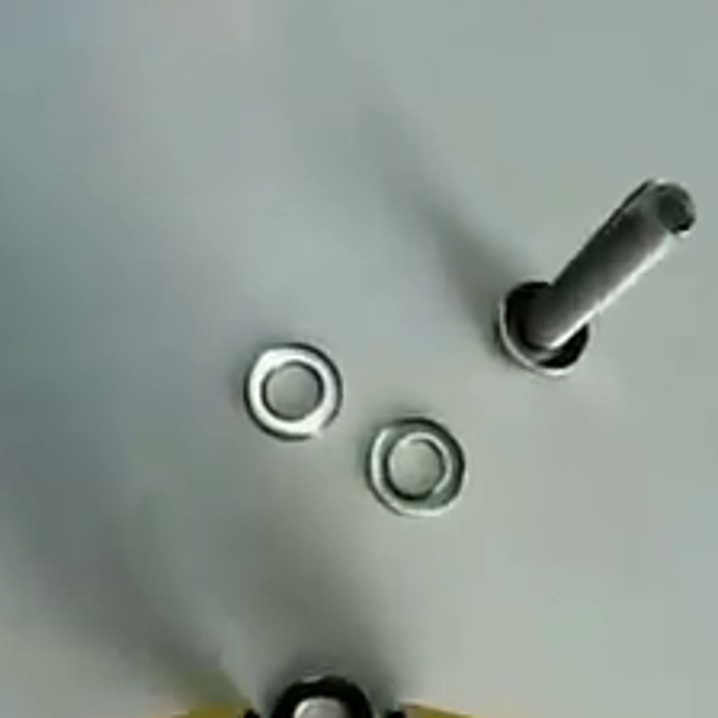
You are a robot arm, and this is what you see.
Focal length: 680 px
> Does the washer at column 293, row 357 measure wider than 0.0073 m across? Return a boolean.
True
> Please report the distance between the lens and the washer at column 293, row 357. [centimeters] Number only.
13.0
